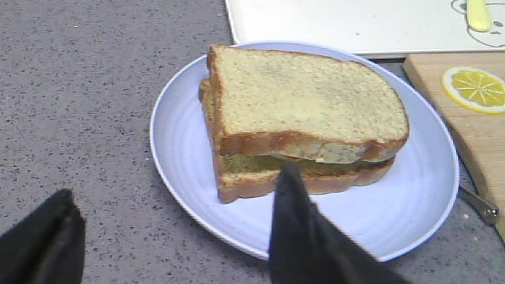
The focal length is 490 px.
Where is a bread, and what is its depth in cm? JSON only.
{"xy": [297, 104], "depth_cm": 34.5}
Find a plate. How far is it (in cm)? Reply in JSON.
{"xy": [388, 216], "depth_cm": 34.7}
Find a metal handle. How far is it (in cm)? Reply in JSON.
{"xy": [488, 211], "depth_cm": 34.7}
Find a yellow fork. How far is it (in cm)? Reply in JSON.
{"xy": [479, 19], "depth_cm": 51.9}
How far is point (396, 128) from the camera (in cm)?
34.2
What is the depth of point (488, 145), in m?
0.383
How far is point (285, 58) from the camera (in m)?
0.393
